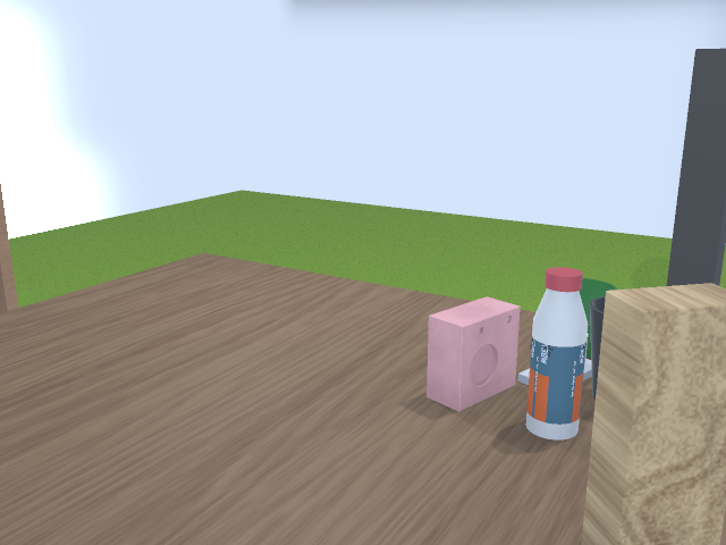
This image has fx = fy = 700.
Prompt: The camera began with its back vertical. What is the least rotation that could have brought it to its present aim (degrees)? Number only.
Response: 16

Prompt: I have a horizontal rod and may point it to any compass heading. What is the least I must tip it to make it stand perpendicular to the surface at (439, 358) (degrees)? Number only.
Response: 0

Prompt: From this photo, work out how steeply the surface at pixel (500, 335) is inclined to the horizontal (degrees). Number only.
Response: 90

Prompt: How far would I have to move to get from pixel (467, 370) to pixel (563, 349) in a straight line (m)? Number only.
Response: 0.10

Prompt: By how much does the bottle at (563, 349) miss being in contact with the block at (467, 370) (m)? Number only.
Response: 0.05

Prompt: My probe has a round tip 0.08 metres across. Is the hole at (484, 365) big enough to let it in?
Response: no

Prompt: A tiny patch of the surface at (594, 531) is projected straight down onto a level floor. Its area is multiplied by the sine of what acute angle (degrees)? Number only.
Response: 0

